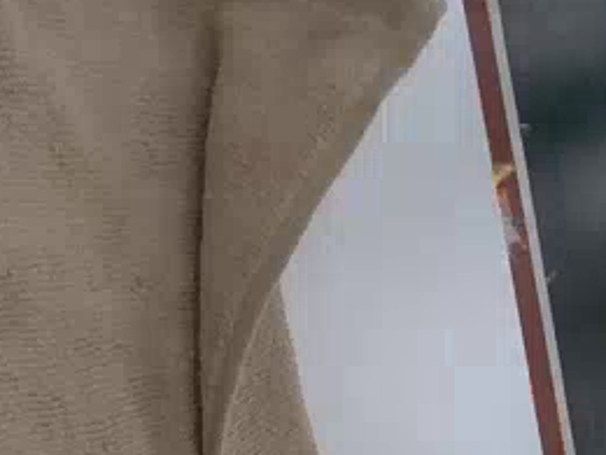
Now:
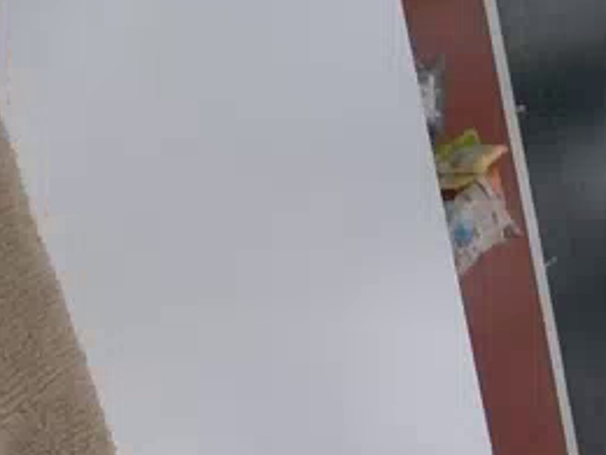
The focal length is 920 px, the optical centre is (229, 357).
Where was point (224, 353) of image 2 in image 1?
[336, 364]
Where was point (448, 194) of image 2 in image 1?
hidden
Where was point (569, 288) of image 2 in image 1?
[569, 303]
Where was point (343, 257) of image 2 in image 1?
[426, 278]
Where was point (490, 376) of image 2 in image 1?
hidden
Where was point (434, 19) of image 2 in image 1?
hidden
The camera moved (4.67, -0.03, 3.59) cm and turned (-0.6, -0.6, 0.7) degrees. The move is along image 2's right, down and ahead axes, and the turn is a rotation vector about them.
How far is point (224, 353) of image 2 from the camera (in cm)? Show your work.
In image 1: (336, 364)
Lens distortion: small
With the camera's turn undone = (336, 364) rotated by (0.6, 0.6, -0.7) degrees = (346, 353)
Parallax in x = 346 - 224 = 122 px
Pixels from centre = 346 - 229 = 117 px
Depth = (focal length · move right - pixels from centre · move ahead) / parallax = (920 · 4.67 - 117 · 3.59) / 122 = (4296.4 - 420.03) / 122 = 3876.37 / 122 = 31.8 cm
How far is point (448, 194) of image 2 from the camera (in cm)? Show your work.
In image 1: hidden, so can't triangulate
Depth ≈ 194.4 cm
